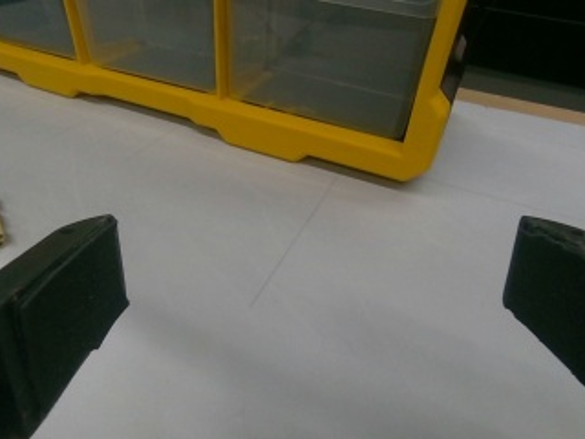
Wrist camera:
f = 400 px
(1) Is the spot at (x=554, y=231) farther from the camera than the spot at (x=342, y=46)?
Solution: no
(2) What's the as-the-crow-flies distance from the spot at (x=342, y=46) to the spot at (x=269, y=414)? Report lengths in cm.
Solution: approximately 17.5 cm
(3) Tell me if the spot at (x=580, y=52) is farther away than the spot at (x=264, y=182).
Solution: yes
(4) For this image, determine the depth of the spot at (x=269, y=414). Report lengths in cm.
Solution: approximately 12.7 cm
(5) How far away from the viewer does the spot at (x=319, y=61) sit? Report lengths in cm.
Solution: approximately 21.7 cm
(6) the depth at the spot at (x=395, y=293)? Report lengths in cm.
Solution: approximately 17.0 cm
